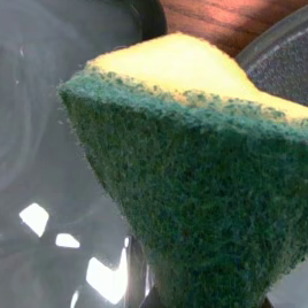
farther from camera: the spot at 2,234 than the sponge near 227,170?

Yes

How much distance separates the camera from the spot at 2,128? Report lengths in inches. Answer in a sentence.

The distance between the lens and the spot at 2,128 is 8.9 in.

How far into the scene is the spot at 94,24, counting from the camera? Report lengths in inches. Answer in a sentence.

From the lens, the spot at 94,24 is about 8.5 in away.

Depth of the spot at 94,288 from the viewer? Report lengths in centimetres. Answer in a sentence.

Measured from the camera, the spot at 94,288 is 26.0 cm away.

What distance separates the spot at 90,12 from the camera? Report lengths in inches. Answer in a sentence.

Measured from the camera, the spot at 90,12 is 8.4 in away.

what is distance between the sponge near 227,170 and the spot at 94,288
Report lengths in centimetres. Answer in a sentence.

The real-world distance between the sponge near 227,170 and the spot at 94,288 is approximately 22.9 cm.

